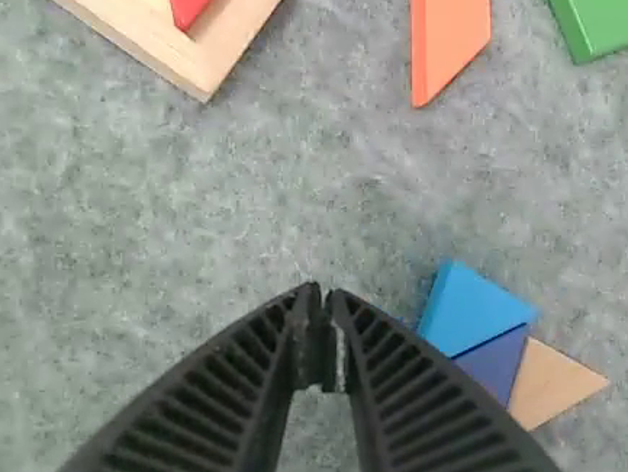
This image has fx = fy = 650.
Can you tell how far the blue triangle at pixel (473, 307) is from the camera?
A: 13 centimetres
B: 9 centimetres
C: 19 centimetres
C: 19 centimetres

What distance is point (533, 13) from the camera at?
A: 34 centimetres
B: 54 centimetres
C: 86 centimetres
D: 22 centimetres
D: 22 centimetres

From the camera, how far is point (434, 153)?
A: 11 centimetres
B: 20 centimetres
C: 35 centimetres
B: 20 centimetres

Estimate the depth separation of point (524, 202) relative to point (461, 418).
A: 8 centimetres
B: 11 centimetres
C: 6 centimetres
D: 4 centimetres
B: 11 centimetres

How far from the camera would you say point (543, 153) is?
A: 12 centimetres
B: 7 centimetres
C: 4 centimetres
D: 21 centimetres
D: 21 centimetres

